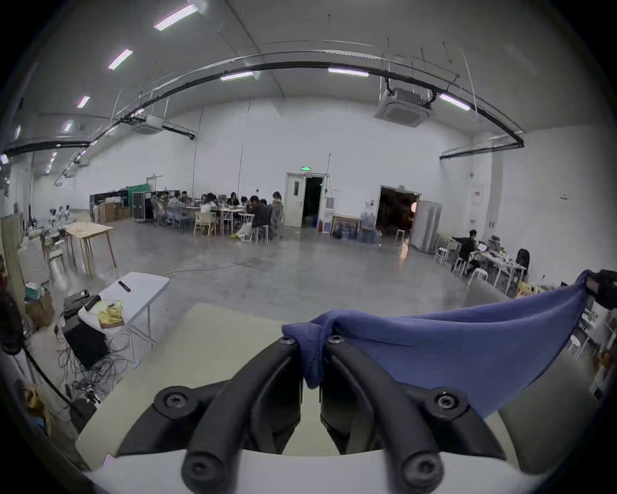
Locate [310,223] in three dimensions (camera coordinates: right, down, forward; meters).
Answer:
(0.069, -0.974, 7.270)

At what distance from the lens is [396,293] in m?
2.774

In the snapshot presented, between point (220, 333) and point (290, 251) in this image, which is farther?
point (290, 251)

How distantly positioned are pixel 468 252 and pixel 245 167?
7.832m

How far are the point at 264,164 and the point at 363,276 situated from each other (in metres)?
5.484

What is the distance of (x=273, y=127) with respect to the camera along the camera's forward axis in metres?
5.944

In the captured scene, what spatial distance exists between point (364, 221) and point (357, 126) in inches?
140.73

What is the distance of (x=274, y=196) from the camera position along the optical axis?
204.06 inches

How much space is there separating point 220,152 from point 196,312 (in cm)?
742.2

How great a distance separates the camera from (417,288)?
3.004 meters

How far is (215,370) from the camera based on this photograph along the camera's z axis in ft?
2.292

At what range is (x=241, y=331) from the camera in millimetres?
1012

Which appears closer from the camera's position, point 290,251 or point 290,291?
point 290,291

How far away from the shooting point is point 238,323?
108.0cm

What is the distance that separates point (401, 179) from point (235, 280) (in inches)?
251.57

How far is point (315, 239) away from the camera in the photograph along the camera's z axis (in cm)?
561.4

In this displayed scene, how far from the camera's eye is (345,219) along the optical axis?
6176 mm

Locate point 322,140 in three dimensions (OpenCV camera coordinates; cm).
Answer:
(49.5, -388.9, 592.6)

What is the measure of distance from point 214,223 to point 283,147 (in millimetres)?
3787

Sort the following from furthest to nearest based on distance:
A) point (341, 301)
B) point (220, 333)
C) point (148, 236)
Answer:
point (148, 236), point (341, 301), point (220, 333)

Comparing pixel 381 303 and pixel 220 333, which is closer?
pixel 220 333

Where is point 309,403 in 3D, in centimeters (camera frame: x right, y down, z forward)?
(0.3, 68.5, 61.4)

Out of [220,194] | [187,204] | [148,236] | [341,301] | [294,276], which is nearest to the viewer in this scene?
[341,301]
